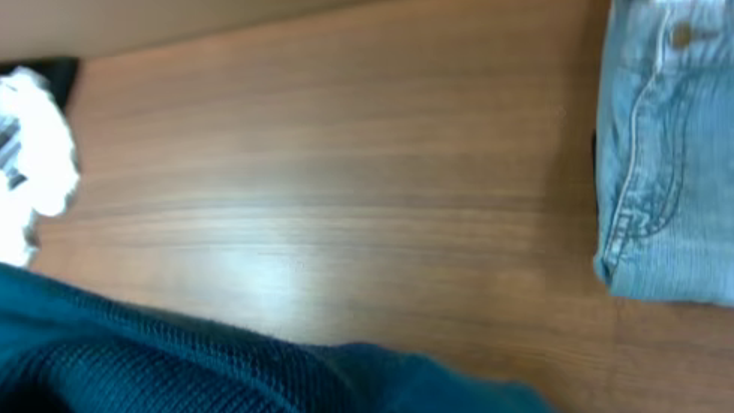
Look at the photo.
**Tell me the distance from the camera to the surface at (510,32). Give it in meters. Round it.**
0.47

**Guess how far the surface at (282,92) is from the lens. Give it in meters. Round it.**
0.56

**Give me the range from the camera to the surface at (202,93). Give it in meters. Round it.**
0.61

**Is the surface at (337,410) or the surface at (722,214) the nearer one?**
surface at (337,410)

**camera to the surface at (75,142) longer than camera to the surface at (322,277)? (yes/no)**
yes

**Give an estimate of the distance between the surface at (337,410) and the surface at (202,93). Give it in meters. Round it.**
0.59

